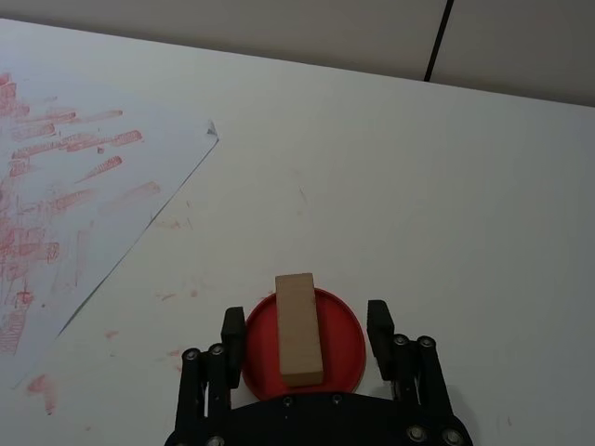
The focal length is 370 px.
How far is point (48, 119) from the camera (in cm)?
30.1
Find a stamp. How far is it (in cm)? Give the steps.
Location: (297, 327)
Edge pixels: (292, 274), (303, 386)
Span in the image = √((303 - 292)² + (386 - 274)²) = 113 px
True span ≈ 5.3 cm
Distance from the camera = focal length · true span / span in the image = 370 · 5.3 / 113 = 17.4 cm
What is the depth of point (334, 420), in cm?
10.5
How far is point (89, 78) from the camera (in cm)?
32.9
